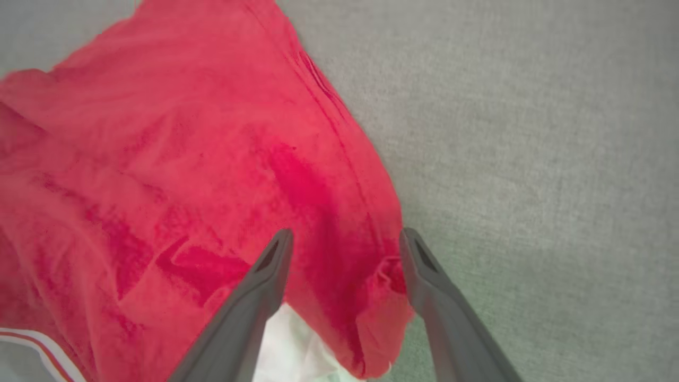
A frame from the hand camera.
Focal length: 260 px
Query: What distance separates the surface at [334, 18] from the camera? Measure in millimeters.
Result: Maybe 193 mm.
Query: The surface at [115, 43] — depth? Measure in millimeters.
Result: 208 mm from the camera.
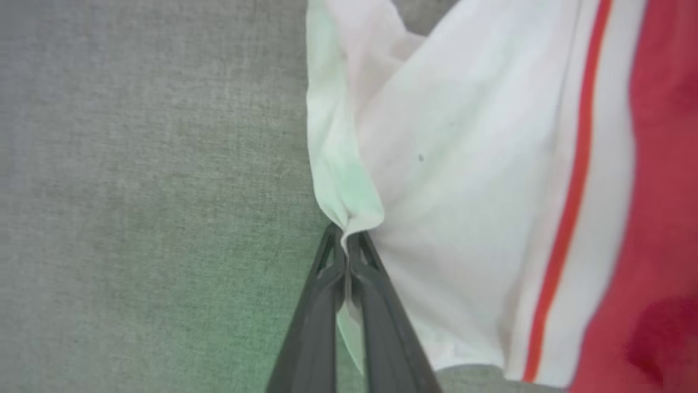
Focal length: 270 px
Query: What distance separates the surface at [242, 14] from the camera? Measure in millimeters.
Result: Maybe 106 mm.
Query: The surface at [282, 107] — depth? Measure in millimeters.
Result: 104 mm from the camera.
